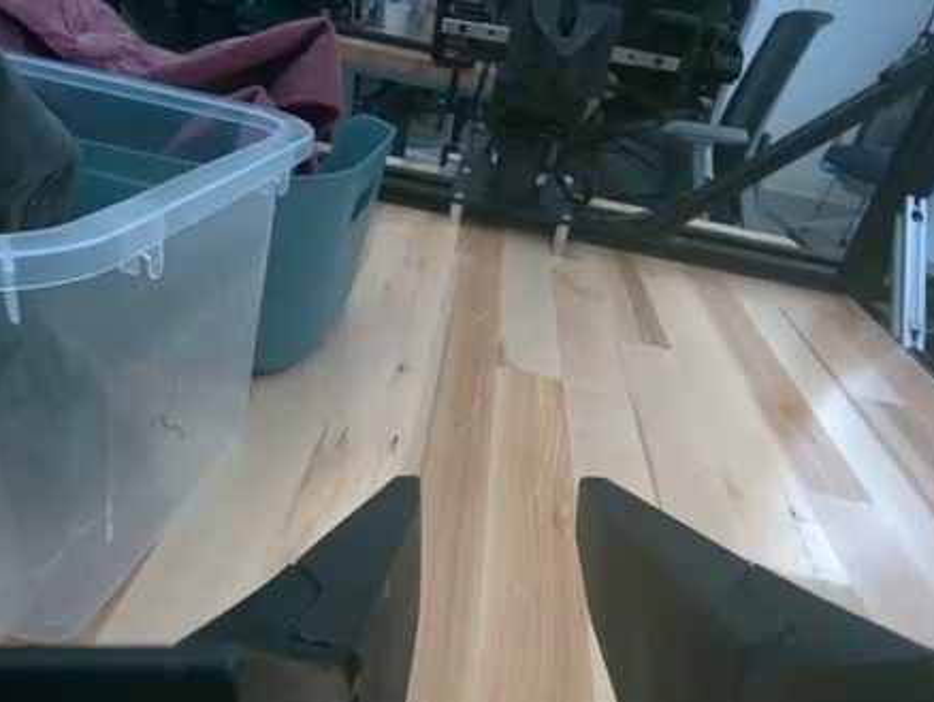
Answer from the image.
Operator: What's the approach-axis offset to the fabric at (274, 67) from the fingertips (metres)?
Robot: Around 0.260 metres
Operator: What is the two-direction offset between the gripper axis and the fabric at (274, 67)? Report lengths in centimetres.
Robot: 9.0 centimetres to the left, 8.8 centimetres up
